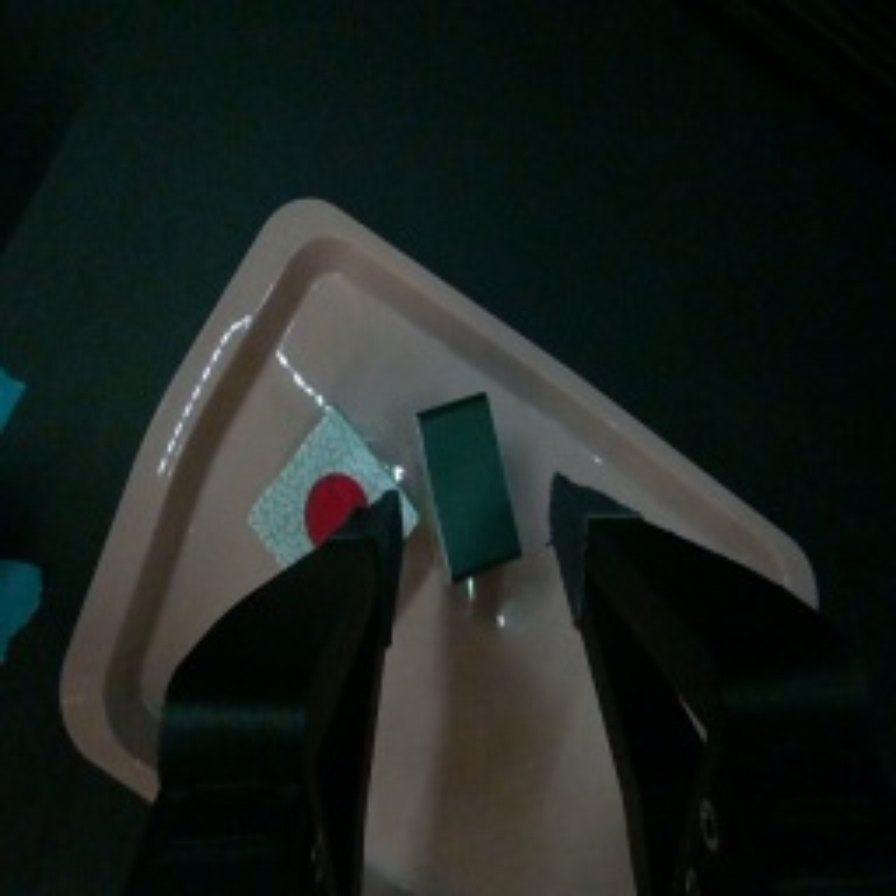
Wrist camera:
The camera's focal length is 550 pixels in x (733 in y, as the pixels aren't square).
Q: Two claims: the dark green slice seen at (463, 481) is to the left of the red-and-white slice seen at (323, 516), or the dark green slice seen at (463, 481) is to the right of the red-and-white slice seen at (323, 516), from the camera's view. Which direction appears in the true claim: right or left?
A: right
Q: If arms enter from the left and right edges of the photo and the nearer arm always does the grasp, should the right arm take the pink tray seen at (264, 369)?
A: no
